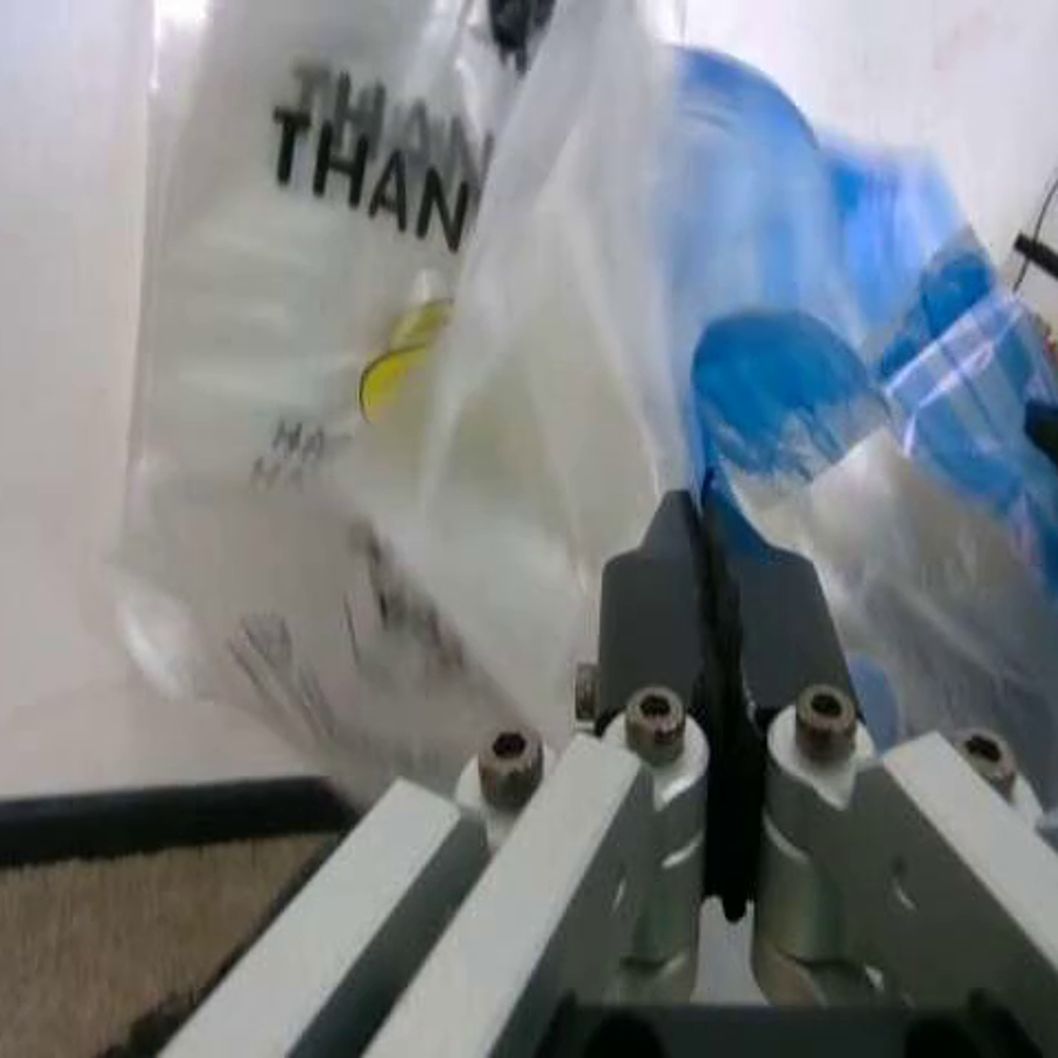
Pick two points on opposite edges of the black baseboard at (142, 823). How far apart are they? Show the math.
Actual size: about 4.5 cm
Opposite edges: (139, 789), (146, 852)
Size in the image = sqrt((146 - 139)^2 + (852 - 789)^2) = 63 px
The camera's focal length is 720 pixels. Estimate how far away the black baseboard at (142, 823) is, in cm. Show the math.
Depth = focal length * actual size / size in the image = 720 * 4.5 / 63 = 51.4 cm
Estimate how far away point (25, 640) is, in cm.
43.1
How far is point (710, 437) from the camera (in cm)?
14.9
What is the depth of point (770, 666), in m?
0.096
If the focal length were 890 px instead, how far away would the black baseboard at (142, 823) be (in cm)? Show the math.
Depth = focal length * actual size / size in the image = 890 * 4.5 / 63 = 63.6 cm
